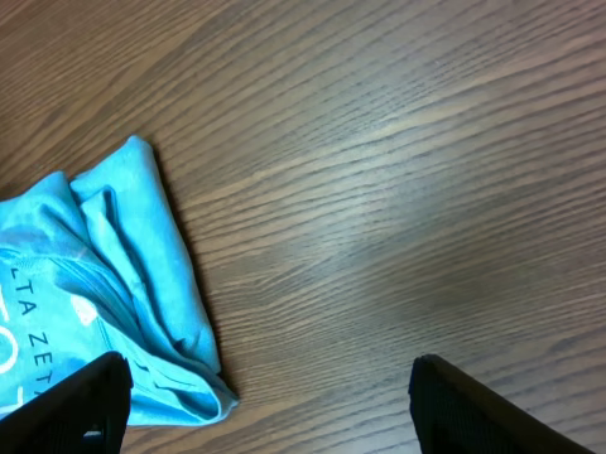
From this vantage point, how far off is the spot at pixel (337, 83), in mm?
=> It's 277 mm away.
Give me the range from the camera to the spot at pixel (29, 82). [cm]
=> Maybe 33.6 cm.
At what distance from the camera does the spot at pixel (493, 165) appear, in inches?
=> 10.2 in, roughly.
